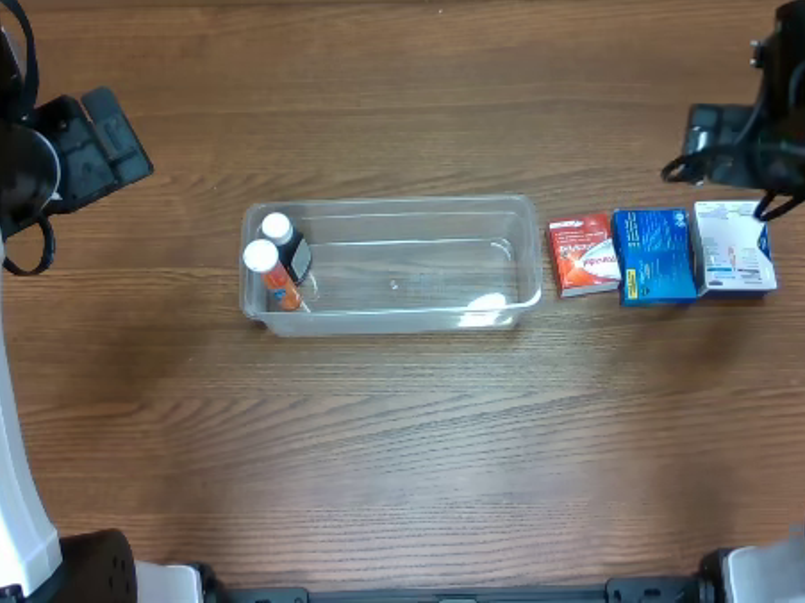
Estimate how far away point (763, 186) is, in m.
0.668
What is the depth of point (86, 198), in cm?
54.8
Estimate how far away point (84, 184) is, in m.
0.543
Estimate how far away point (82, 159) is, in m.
0.542
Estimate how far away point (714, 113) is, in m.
0.687
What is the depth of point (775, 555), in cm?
60.0
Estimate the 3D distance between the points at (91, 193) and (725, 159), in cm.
48.9
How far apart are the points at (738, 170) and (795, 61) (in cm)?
12.1
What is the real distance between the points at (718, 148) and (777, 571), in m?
0.330
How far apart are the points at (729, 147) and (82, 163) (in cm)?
49.6
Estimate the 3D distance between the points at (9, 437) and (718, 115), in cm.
57.3
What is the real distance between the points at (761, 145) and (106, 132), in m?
0.480
